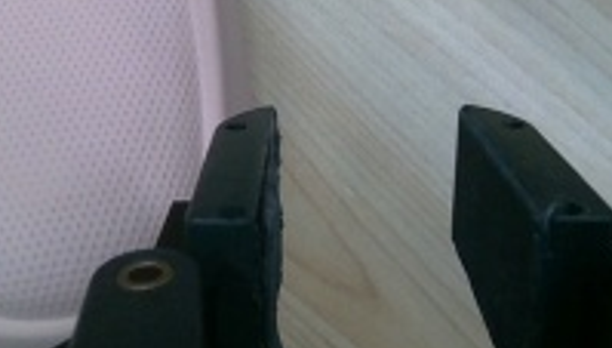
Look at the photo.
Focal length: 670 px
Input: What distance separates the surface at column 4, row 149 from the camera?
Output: around 14.8 centimetres
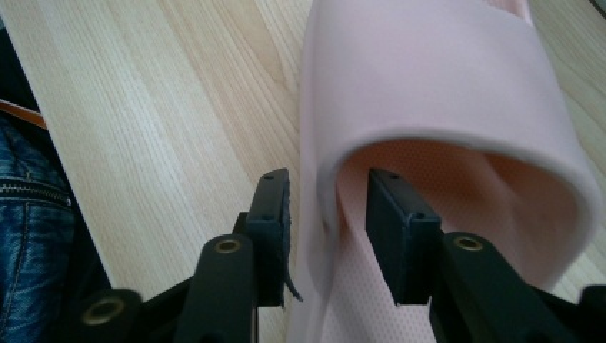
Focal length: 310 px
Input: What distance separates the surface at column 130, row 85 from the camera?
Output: around 16.8 centimetres
